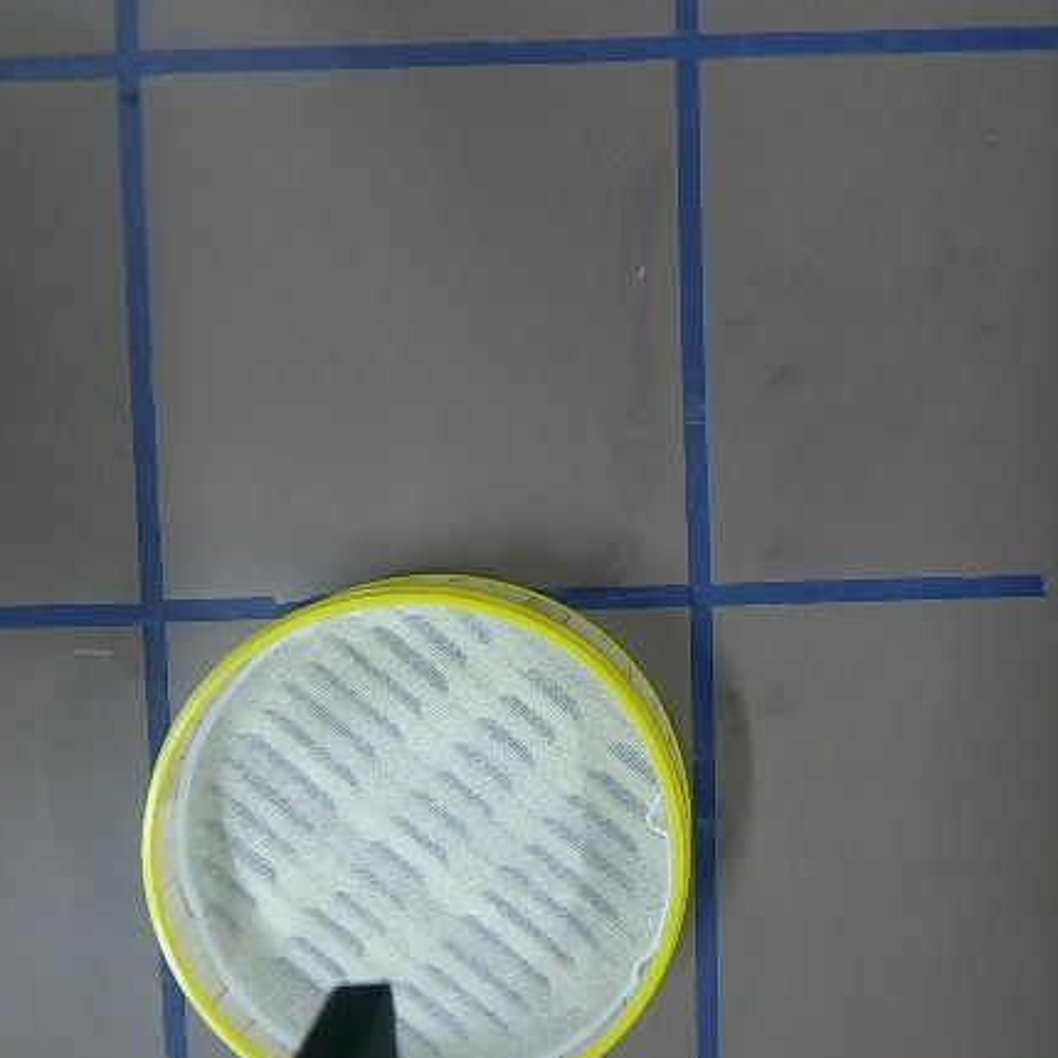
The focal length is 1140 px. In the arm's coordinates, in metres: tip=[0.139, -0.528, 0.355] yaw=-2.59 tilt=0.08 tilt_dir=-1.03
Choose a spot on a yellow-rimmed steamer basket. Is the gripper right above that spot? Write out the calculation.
Yellow-rimmed steamer basket: at (418, 844)
Going straight down, the gripper lands at: (681, 701)
Gap right in the picture ≈ -0.116 m
Gap up in the picture ≈ -0.058 m
Picture right, in the arm's axes = (cos(yaw), sin(yaw)) = (cos(-2.59), sin(-2.59)) = (-0.852, -0.524)
Picture up, in the arm's axes = (-sin(yaw), cos(yaw)) = (0.524, -0.852)
Move = gap right × picture right + gap up × picture up = -0.116 × (-0.852, -0.524) + (-0.058) × (0.524, -0.852) = (0.068, 0.110) m
Goal = tip + move = (0.139, -0.528) + (0.068, 0.110) = (0.207, -0.418) m
Distance to move = √(0.068² + 0.110²) = 0.129 m
Lined up (within 0.02 m)? 0.129 ≥ 0.02, so no
